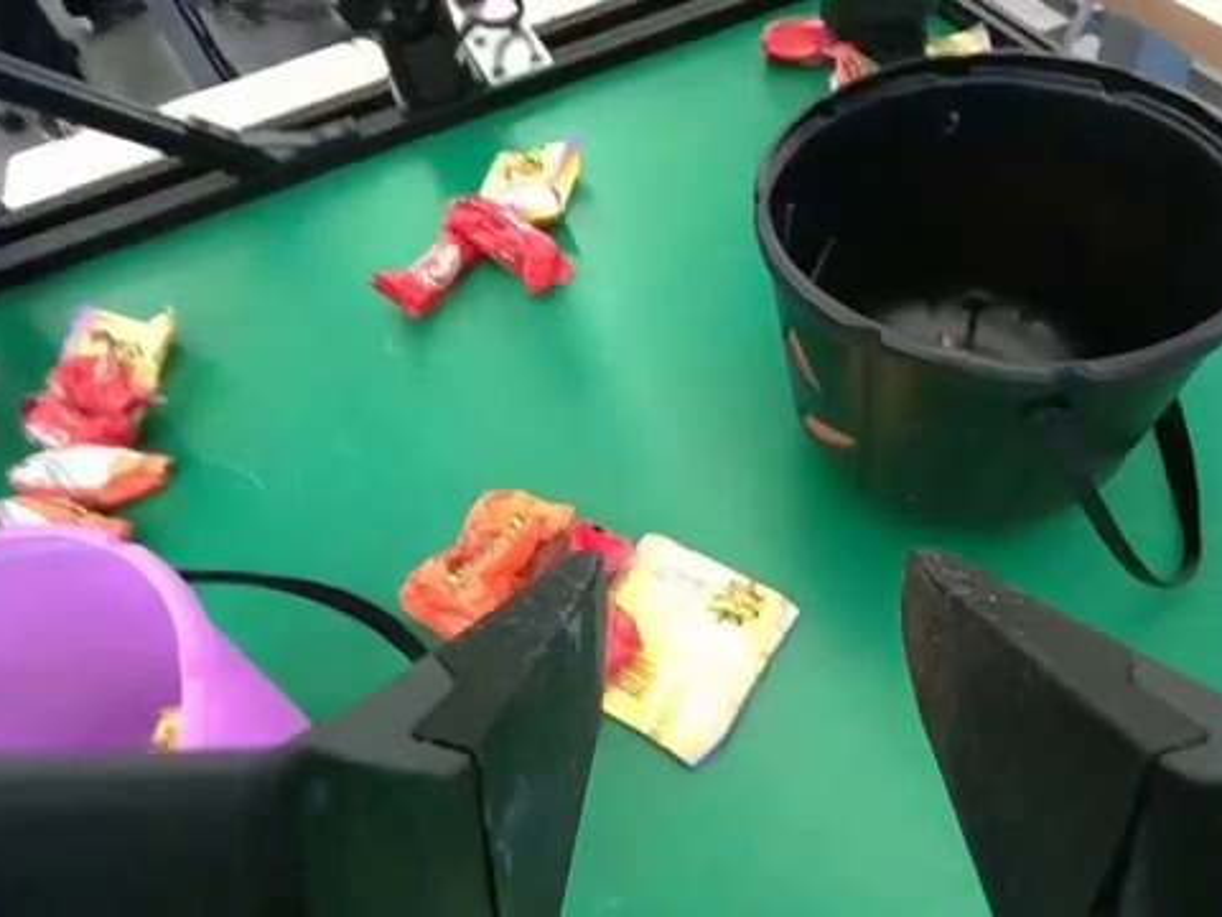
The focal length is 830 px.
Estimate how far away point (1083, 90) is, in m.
0.331
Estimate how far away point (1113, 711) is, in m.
0.064
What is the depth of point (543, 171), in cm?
53.0
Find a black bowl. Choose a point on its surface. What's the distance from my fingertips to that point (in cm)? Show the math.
Where the fingertips would meet: pixel (754, 593), depth ≈ 10.9 cm
Black bowl: pixel (1019, 255), depth ≈ 39.3 cm
Forward = object depth - fingertip depth = 39.3 - 10.9 = 28.4 cm
Right of the fingertips ≈ 15.4 cm
Down from the fingertips ≈ -11.2 cm
Straight-line distance = √(forward² + right² + down²) = √(28.4² + 15.4² + (-11.2)²) = 34.2 cm
